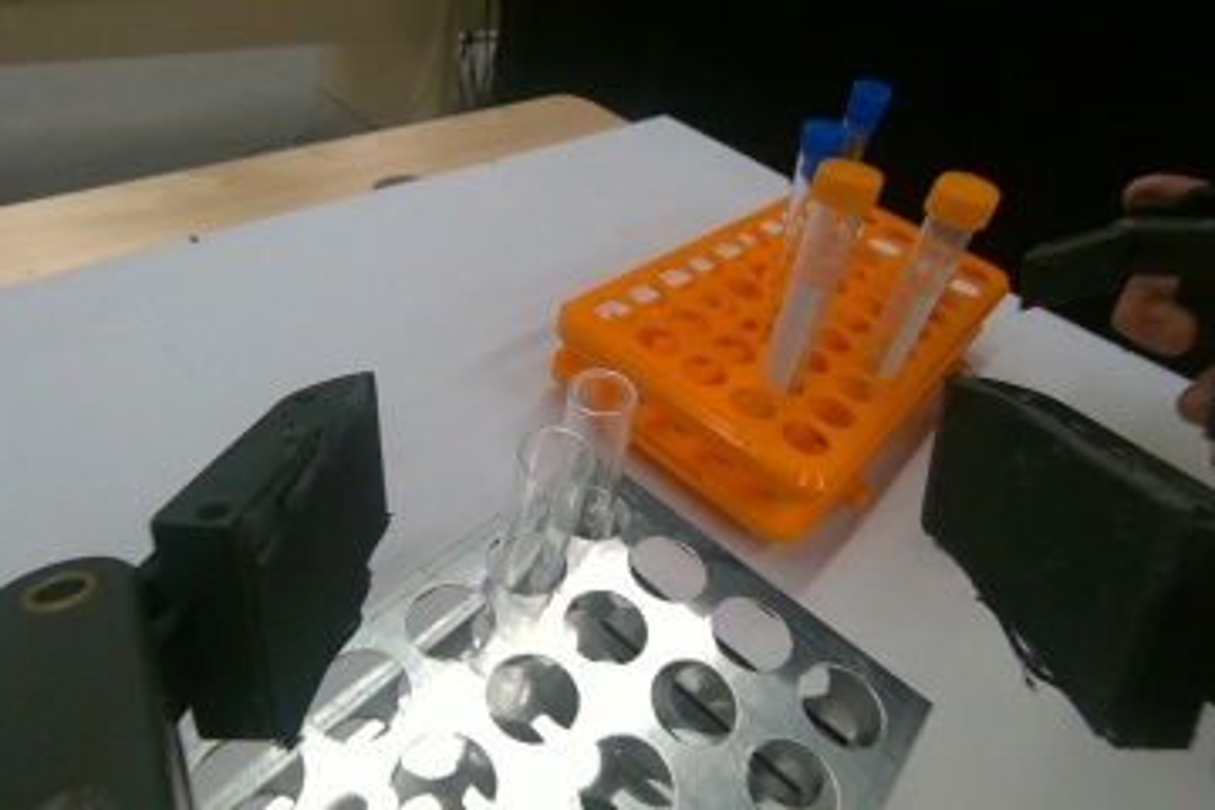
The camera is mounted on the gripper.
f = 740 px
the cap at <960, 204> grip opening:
1.9 cm
